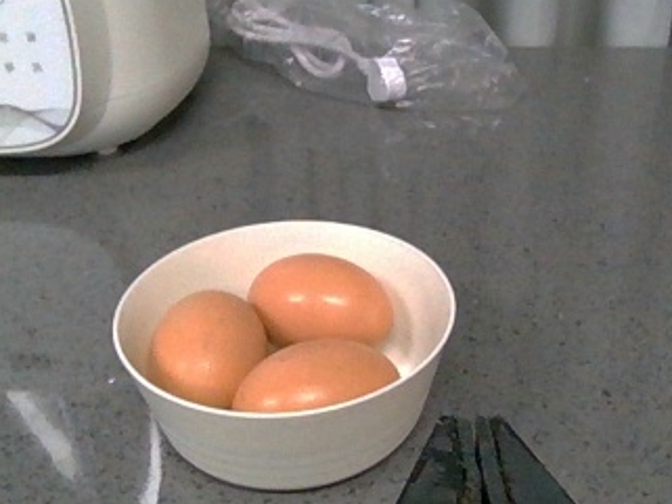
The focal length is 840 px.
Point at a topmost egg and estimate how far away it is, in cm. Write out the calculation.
Pixel: (312, 295)
Edge pixels: (248, 299), (388, 299)
Size in the image = 388 - 248 = 140 px
Real size: about 5.3 cm
Depth = focal length * real size / size in the image = 840 * 5.3 / 140 = 31.8 cm
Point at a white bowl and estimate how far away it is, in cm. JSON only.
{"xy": [304, 450], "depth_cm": 25.5}
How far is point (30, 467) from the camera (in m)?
0.288
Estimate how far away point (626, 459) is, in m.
0.289
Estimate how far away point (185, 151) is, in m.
0.524
